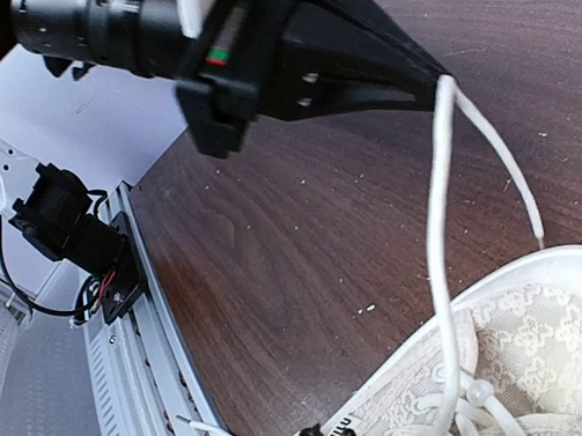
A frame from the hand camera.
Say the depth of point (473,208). Around 22.1 centimeters
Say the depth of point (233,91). Around 12.0 centimeters
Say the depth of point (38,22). Around 13.9 centimeters
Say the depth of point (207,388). Around 26.6 centimeters
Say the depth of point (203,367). Around 28.1 centimeters
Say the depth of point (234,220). Around 36.3 centimeters
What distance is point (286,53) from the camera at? Around 12.8 centimeters
